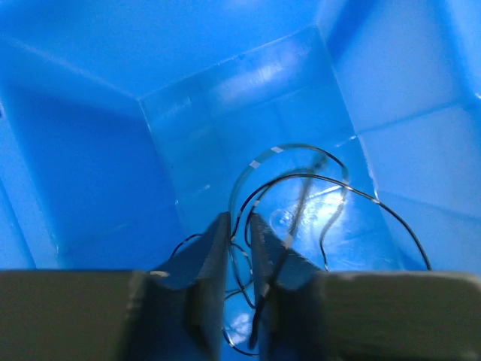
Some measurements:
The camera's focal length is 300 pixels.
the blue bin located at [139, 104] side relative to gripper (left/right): Left
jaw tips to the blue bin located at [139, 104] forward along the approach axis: 78 mm
